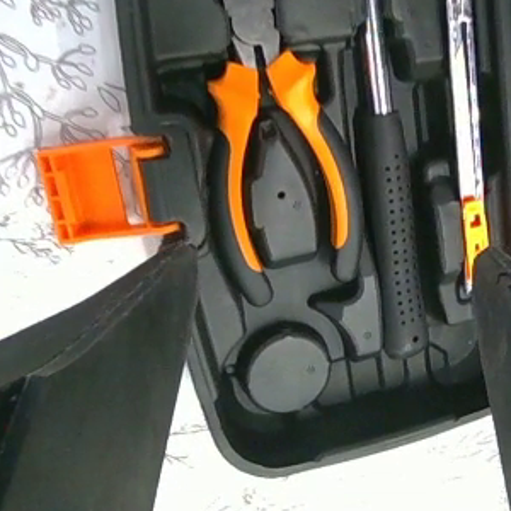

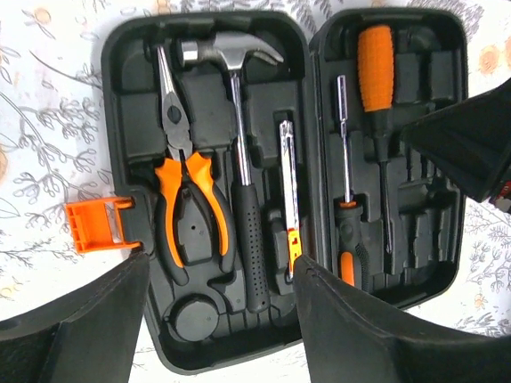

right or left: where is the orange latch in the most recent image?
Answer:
Left
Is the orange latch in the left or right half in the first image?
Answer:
Left
